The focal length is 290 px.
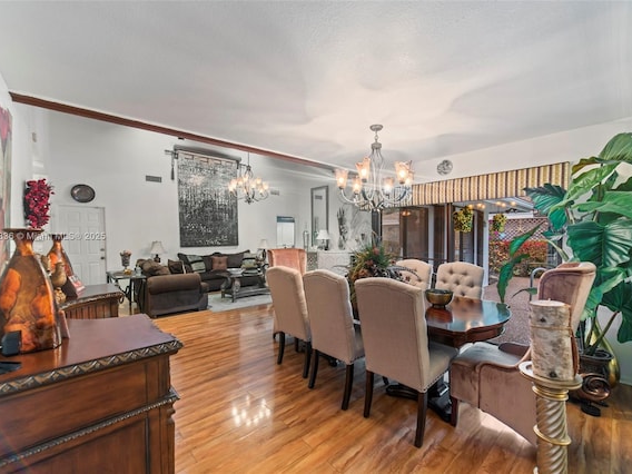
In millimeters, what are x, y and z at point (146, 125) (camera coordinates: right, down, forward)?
(-1848, -1220, 3142)

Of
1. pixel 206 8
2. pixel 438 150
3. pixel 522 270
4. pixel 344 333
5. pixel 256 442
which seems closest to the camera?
pixel 206 8

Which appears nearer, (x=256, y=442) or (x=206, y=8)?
(x=206, y=8)

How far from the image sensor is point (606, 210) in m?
1.86

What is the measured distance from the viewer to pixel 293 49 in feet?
6.10

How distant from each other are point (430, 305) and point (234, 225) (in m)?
6.92

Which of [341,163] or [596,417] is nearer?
[596,417]

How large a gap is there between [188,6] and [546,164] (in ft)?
13.3

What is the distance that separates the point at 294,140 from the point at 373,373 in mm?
2792

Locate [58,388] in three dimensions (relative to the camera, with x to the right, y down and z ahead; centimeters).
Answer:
(-71, 42, 80)

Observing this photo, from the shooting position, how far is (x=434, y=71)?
2.11 metres

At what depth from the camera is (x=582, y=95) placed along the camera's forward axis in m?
2.47

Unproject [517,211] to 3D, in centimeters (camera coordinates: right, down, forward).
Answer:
(512, -63, 716)

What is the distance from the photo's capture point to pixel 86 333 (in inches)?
42.7

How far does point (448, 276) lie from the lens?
10.4ft

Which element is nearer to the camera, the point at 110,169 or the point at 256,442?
the point at 256,442

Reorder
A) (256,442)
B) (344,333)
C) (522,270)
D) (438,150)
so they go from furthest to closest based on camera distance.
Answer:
1. (522,270)
2. (438,150)
3. (344,333)
4. (256,442)

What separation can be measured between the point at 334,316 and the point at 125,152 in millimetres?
7027

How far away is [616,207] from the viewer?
6.00 ft

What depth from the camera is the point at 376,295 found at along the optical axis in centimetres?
192

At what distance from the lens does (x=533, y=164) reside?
3.60 m

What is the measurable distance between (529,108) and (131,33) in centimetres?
333

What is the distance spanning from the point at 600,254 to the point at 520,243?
53cm
